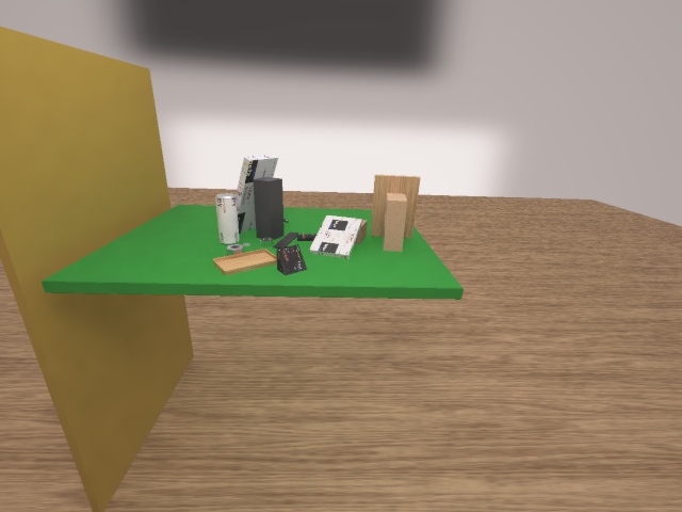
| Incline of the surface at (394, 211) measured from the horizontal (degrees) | 90 deg |
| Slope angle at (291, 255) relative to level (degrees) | 53 deg |
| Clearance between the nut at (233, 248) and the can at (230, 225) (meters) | 0.05 m |
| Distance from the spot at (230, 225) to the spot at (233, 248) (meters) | 0.07 m |
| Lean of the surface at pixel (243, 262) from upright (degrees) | 86 deg |
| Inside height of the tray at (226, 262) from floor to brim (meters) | 0.01 m |
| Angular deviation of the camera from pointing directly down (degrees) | 68 deg |
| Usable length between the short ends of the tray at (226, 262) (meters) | 0.13 m |
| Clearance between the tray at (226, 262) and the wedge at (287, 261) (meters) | 0.03 m |
